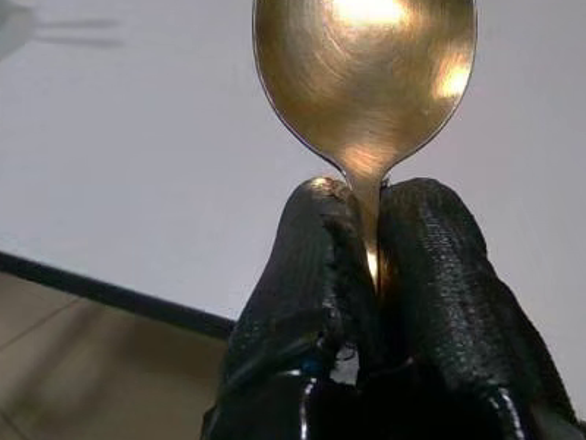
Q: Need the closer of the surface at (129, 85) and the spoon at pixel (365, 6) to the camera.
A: the spoon at pixel (365, 6)
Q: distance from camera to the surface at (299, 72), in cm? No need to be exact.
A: around 11 centimetres
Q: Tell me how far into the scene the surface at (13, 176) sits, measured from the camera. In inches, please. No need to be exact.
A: around 13 inches
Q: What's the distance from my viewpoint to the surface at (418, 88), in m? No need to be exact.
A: around 0.11 metres
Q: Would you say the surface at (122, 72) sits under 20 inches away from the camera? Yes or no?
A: yes
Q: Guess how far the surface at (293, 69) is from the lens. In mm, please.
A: around 109 millimetres
